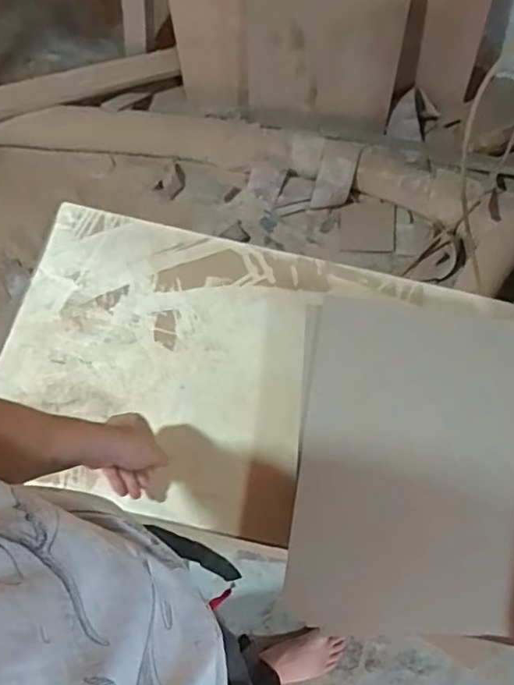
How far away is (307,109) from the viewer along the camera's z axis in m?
1.780

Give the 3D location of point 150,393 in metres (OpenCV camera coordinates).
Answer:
(-0.154, 0.083, 0.883)

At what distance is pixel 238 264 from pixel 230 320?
105mm

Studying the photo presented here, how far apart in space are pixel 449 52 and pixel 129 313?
4.117ft

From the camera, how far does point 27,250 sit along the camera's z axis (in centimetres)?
169.2

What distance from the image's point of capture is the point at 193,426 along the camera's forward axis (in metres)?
0.865

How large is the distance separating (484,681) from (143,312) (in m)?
1.093

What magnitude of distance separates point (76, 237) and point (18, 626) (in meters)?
0.815

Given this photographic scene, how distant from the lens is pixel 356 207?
5.473 ft

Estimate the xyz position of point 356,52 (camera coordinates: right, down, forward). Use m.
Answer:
(0.283, -0.769, 1.659)

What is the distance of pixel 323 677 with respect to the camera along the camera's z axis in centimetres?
120.6

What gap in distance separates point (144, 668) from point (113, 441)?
36.1 cm

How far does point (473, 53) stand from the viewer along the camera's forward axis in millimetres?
1628

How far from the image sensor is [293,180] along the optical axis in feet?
5.475

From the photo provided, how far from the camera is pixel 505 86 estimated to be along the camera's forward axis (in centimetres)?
170.0

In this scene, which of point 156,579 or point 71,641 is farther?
point 156,579

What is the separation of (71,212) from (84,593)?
0.793 metres

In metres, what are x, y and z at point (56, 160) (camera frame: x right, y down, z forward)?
(-0.565, -0.509, 1.854)

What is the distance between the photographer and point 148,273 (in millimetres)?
956
